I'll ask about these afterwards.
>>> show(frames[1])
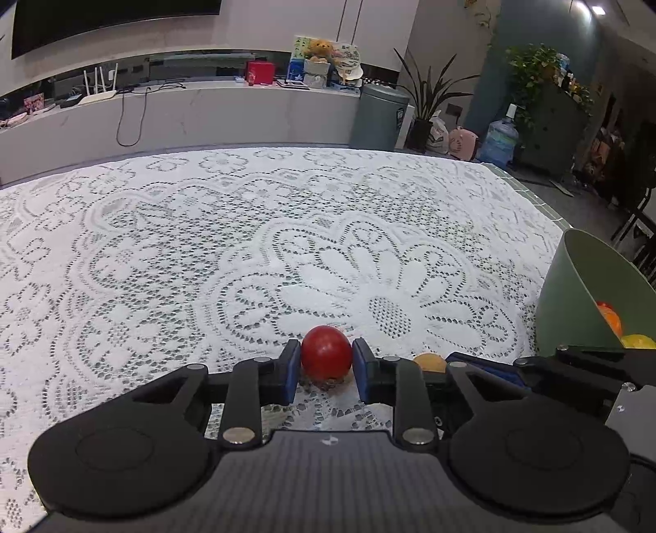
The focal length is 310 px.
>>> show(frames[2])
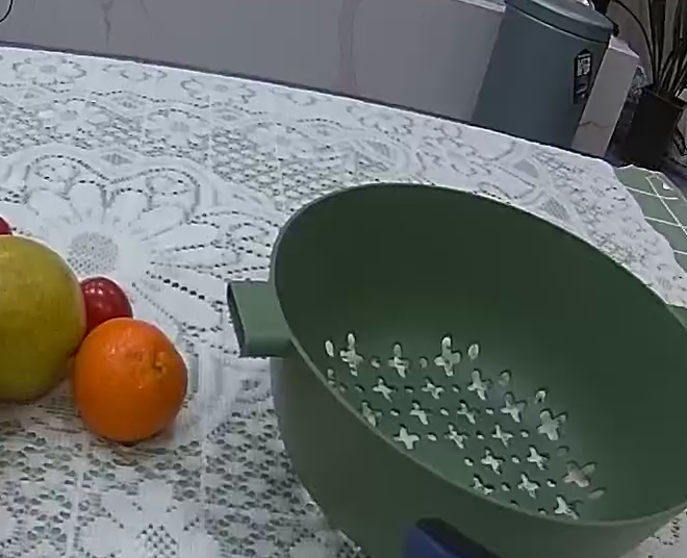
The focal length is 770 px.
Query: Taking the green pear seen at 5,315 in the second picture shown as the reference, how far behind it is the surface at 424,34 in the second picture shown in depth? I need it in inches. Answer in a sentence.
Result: The extra depth of the surface at 424,34 in the second picture shown over the green pear seen at 5,315 in the second picture shown is 60.9 in.
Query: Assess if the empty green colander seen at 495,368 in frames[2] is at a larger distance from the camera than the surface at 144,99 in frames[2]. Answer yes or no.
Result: no
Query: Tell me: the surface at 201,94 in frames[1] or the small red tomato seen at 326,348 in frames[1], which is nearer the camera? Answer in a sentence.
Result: Comparing the surface at 201,94 in frames[1] with the small red tomato seen at 326,348 in frames[1], the nearer to the camera is the small red tomato seen at 326,348 in frames[1].
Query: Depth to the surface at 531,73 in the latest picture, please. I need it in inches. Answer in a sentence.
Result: The distance from the camera to the surface at 531,73 in the latest picture is 65.5 in.
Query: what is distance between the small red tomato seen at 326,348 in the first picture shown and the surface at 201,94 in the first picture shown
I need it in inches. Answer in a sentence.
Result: The distance from the small red tomato seen at 326,348 in the first picture shown to the surface at 201,94 in the first picture shown is 58.4 in.
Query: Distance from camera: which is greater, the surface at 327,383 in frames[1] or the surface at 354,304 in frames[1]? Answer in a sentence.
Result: Between the surface at 354,304 in frames[1] and the surface at 327,383 in frames[1], the one that lies farther from the camera is the surface at 354,304 in frames[1].
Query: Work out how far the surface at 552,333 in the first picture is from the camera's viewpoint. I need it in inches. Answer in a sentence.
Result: Judging by eye, the surface at 552,333 in the first picture is 6.8 in from the camera.
